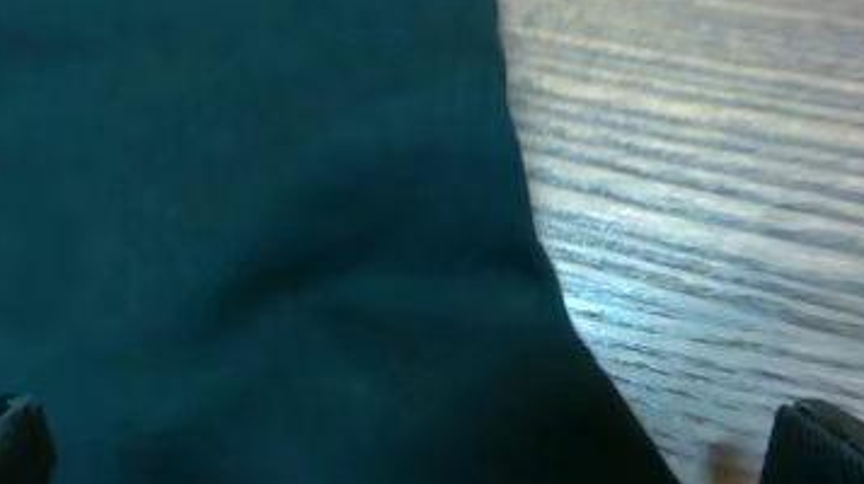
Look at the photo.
**Could you estimate how far the cloth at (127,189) is from the camera? Use centimetres. Roughly is fine. Format: JSON**
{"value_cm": 15}

**The cloth sits on which side of the fingers, left or right? Format: JSON**
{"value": "left"}

